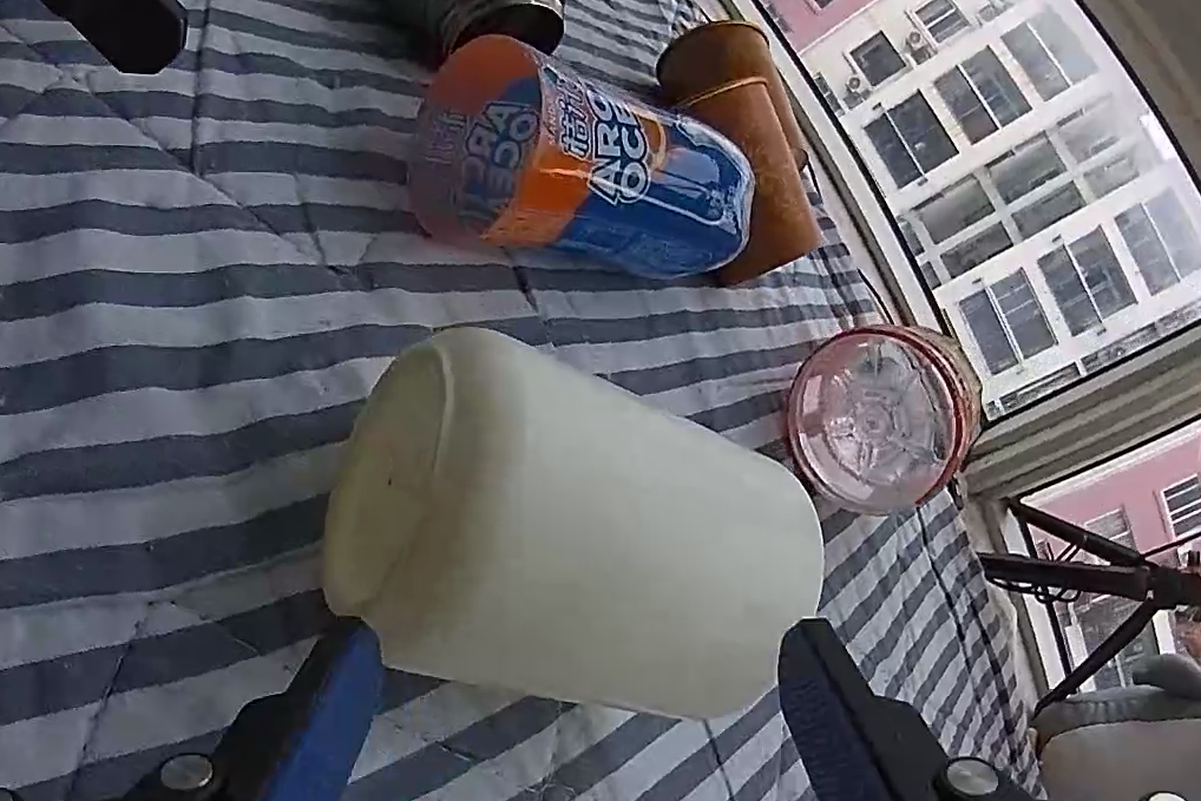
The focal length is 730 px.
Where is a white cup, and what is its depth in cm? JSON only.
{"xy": [575, 536], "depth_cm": 12.6}
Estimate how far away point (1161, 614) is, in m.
0.42
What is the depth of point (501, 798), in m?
0.16
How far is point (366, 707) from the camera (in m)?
0.10
